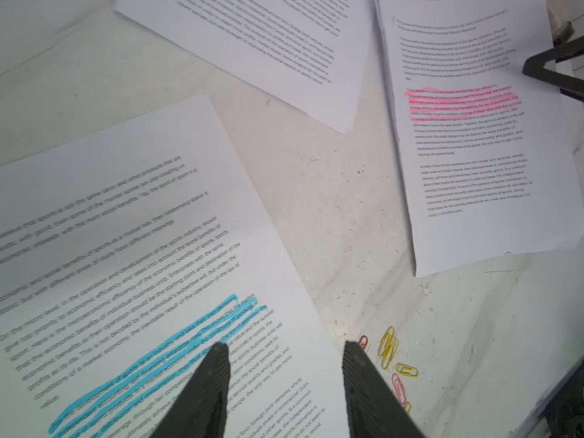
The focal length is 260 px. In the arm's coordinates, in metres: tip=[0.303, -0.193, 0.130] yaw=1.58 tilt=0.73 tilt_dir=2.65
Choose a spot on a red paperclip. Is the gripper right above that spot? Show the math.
Red paperclip: pixel (398, 382)
Spot straight below the gripper: (222, 300)
Error right in the picture ≈ 0.170 m
Error up in the picture ≈ -0.084 m
Picture right, in the arm's axes = (cos(yaw), sin(yaw)) = (cos(1.58), sin(1.58)) = (-0.009, 1.000)
Picture up, in the arm's axes = (-sin(yaw), cos(yaw)) = (-1.000, -0.009)
Move = error right × picture right + error up × picture up = 0.170 × (-0.009, 1.000) + (-0.084) × (-1.000, -0.009) = (0.082, 0.171) m
Target = tip + move = (0.303, -0.193) + (0.082, 0.171) = (0.385, -0.022) m
Distance to move = √(0.082² + 0.171²) = 0.190 m
Lined up (within 0.02 m)? 0.190 ≥ 0.02, so no
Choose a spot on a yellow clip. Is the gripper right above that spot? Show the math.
Yellow clip: pixel (385, 344)
Spot straight below the gripper: (222, 300)
Error right in the picture ≈ 0.157 m
Error up in the picture ≈ -0.049 m
Picture right, in the arm's axes = (cos(yaw), sin(yaw)) = (cos(1.58), sin(1.58)) = (-0.009, 1.000)
Picture up, in the arm's axes = (-sin(yaw), cos(yaw)) = (-1.000, -0.009)
Move = error right × picture right + error up × picture up = 0.157 × (-0.009, 1.000) + (-0.049) × (-1.000, -0.009) = (0.048, 0.157) m
Target = tip + move = (0.303, -0.193) + (0.048, 0.157) = (0.351, -0.036) m
Distance to move = √(0.048² + 0.157²) = 0.164 m
Lined up (within 0.02 m)? 0.164 ≥ 0.02, so no
